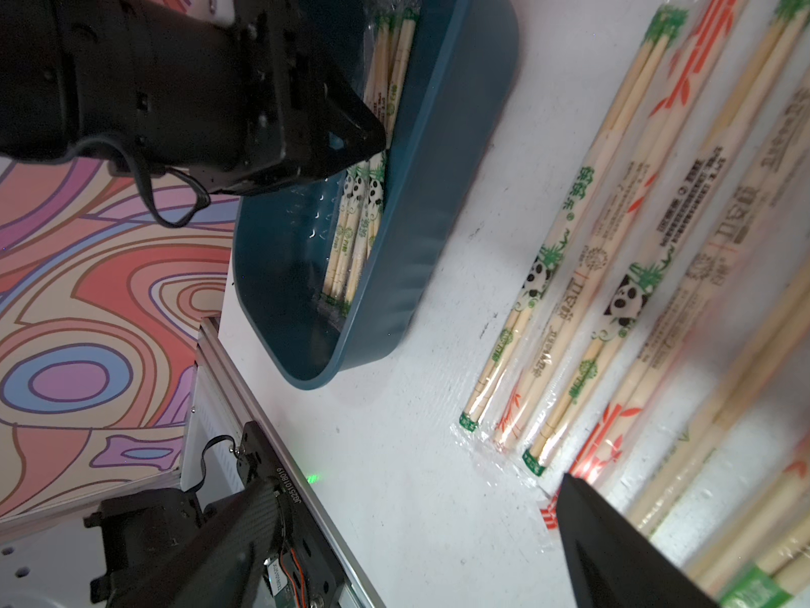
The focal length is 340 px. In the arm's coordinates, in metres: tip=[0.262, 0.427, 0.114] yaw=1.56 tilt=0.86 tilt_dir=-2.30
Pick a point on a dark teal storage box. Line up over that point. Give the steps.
Dark teal storage box: at (464, 45)
Where the gripper would land: (553, 424)
Error right in the picture ≈ -0.013 m
Error up in the picture ≈ 0.154 m
Picture right, in the arm's axes = (cos(yaw), sin(yaw)) = (cos(1.56), sin(1.56)) = (0.011, 1.000)
Picture up, in the arm's axes = (-sin(yaw), cos(yaw)) = (-1.000, 0.011)
Move = error right × picture right + error up × picture up = -0.013 × (0.011, 1.000) + 0.154 × (-1.000, 0.011) = (-0.154, -0.011) m
Goal = tip + move = (0.262, 0.427) + (-0.154, -0.011) = (0.108, 0.416) m
Length of the move = √((-0.154)² + (-0.011)²) = 0.154 m
Lined up already (within 0.02 m)? 0.154 ≥ 0.02, so no
